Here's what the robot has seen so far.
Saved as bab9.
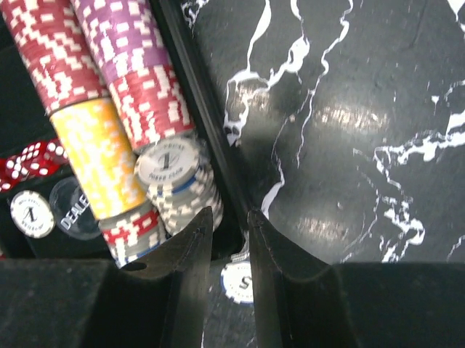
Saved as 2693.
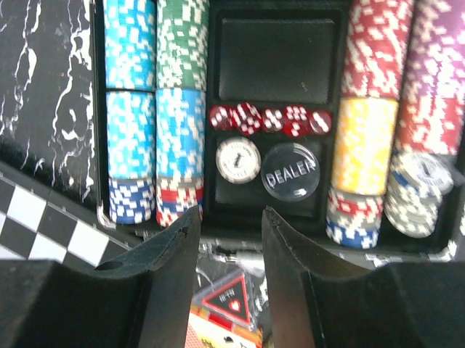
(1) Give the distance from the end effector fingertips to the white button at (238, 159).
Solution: Estimated at 11.0 cm.
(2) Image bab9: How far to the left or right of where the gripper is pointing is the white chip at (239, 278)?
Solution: Just about 0.6 cm right.
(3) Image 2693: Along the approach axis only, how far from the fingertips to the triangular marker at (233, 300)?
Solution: That'd be 0.7 cm.
